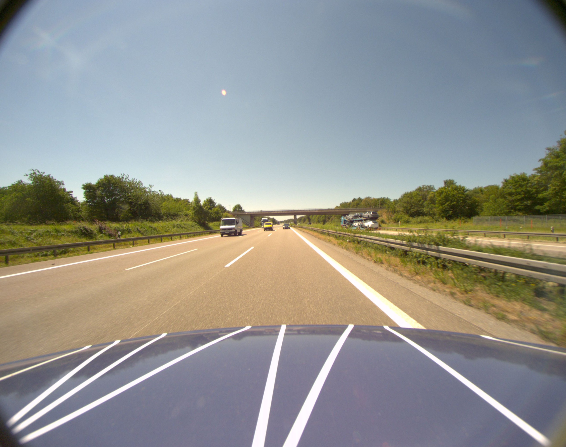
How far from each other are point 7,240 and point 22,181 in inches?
1828

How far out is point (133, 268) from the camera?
27.2ft

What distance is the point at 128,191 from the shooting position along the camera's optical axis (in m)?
47.4

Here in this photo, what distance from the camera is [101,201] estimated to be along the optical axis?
43396 mm

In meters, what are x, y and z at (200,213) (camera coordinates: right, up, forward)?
(-17.62, 2.55, 41.71)

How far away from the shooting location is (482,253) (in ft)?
14.8

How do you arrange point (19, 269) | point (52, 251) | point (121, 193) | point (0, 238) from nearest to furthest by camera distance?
1. point (19, 269)
2. point (52, 251)
3. point (0, 238)
4. point (121, 193)

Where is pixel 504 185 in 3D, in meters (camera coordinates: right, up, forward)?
(64.53, 11.81, 58.22)

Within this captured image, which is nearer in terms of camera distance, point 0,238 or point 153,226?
point 0,238

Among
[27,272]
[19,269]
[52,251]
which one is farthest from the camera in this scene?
[52,251]

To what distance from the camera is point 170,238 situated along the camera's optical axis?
2657cm

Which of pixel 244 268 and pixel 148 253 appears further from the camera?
pixel 148 253

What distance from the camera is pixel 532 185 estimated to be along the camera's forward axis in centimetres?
5287

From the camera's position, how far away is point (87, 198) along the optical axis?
4443 cm

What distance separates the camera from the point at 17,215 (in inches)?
1657

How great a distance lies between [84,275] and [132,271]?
1.47 metres

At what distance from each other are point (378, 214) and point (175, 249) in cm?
3506

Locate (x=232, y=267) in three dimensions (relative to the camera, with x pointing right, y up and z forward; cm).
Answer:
(-200, -163, 774)

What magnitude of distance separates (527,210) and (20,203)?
12221 cm

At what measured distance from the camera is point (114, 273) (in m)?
7.60

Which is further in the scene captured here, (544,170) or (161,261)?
(544,170)

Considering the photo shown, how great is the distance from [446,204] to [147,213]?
8066 cm

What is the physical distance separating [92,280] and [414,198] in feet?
252
